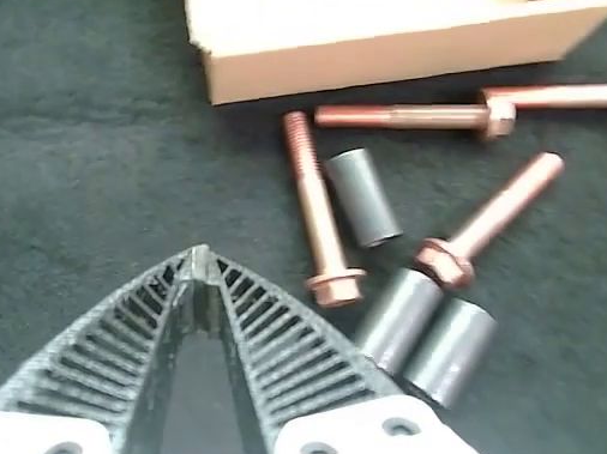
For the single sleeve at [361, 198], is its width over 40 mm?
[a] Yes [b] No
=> b
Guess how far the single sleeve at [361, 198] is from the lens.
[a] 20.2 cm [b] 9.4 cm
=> a
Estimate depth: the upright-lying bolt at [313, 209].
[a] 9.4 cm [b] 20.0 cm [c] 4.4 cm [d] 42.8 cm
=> b
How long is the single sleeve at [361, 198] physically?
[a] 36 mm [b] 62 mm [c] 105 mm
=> a
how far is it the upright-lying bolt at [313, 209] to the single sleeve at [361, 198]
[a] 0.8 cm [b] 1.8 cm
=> b
